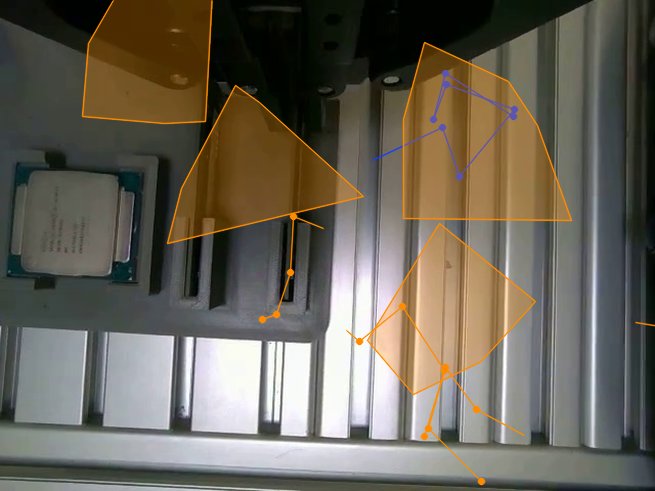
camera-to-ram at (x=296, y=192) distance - 17.1 centimeters
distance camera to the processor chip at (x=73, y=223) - 16.1 centimeters
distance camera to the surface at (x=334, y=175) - 17.8 centimeters
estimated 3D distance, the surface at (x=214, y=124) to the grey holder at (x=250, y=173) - 2.5 centimeters
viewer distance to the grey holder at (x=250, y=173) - 17.5 centimeters
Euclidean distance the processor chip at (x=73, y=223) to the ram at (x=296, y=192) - 9.1 centimeters
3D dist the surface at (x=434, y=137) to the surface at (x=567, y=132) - 6.2 centimeters
